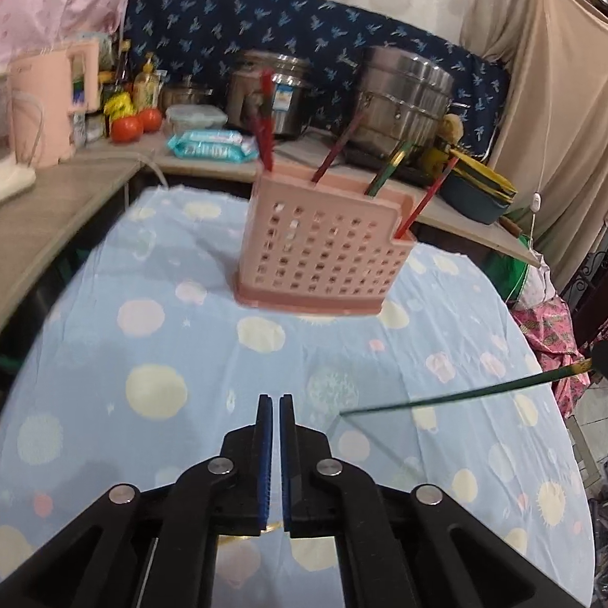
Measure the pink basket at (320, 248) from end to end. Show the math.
Real size ≈ 15.5 cm
Endpoints: (316, 313), (339, 176)
Size in pixels = √((339 − 316)² + (313 − 176)²) = 139 px
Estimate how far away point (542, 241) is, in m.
1.034
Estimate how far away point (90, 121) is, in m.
0.589
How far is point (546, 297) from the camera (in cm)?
80.9
